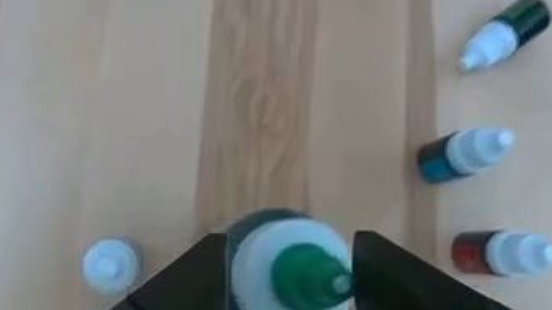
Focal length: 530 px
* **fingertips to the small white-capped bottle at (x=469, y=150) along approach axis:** 3.7 in
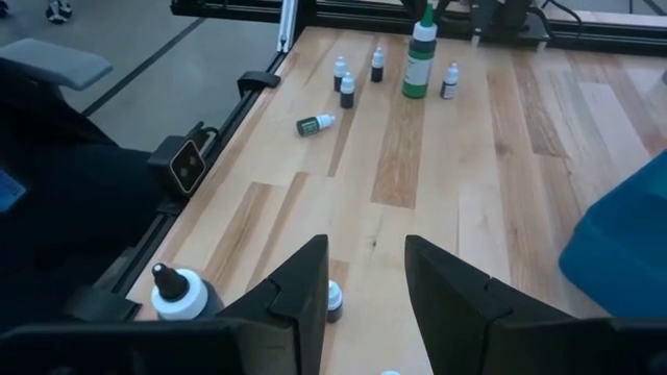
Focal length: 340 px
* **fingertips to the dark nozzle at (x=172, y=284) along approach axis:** 2.1 in
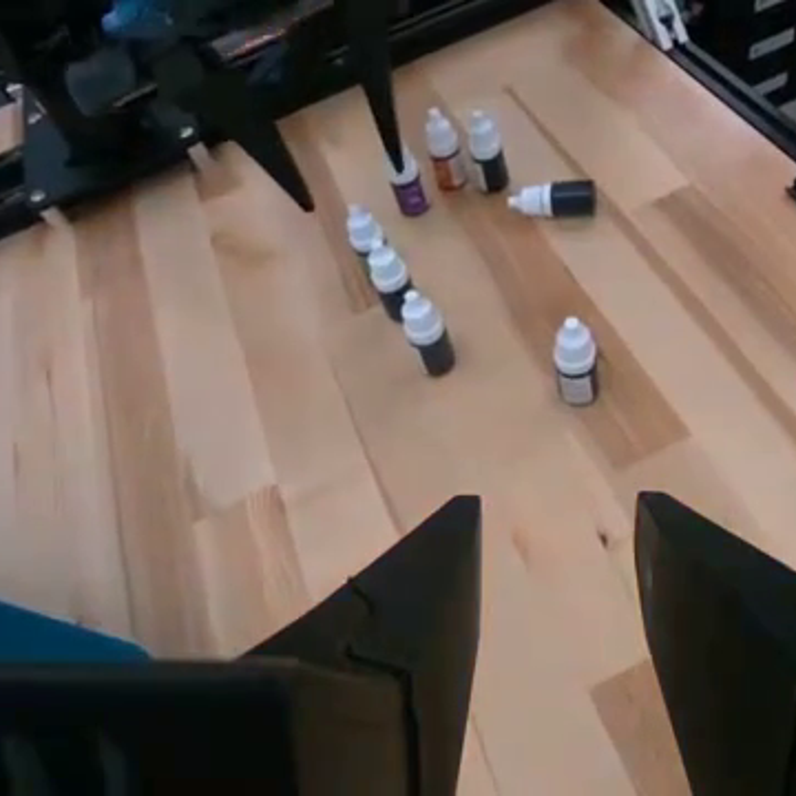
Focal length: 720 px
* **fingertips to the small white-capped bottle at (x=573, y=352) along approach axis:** 7.7 in
